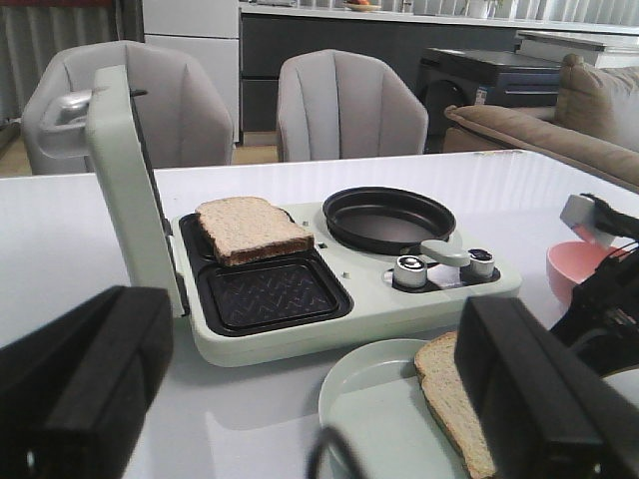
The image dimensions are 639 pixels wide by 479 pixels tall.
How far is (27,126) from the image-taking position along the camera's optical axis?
1.121 m

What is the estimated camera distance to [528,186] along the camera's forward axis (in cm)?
96.6

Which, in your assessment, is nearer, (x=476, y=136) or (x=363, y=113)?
(x=363, y=113)

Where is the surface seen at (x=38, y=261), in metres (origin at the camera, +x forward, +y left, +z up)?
(0.597, 0.341, -0.054)

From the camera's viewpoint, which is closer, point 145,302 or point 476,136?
point 145,302

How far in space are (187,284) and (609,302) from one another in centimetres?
35.7

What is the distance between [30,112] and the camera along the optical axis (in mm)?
1125

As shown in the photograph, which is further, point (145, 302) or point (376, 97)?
point (376, 97)

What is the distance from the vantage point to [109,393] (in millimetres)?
72

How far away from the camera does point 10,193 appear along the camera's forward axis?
2.514 ft

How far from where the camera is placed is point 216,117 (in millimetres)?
1261

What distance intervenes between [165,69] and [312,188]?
2.148 ft

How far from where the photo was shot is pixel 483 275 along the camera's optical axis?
20.42 inches

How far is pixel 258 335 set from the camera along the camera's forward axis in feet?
1.345

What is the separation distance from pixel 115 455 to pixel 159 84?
52.32 inches

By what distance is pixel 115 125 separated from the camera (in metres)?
0.315

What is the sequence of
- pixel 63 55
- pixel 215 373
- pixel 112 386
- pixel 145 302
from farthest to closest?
pixel 63 55
pixel 215 373
pixel 145 302
pixel 112 386

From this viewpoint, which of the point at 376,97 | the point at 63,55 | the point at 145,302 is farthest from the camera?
the point at 376,97

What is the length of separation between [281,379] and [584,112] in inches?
74.28

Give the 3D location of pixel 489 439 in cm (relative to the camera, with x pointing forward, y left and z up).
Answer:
(9.1, -3.1, -4.1)

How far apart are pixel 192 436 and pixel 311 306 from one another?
0.146 meters

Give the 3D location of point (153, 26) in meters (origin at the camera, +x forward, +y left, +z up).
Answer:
(3.027, 1.025, 1.172)
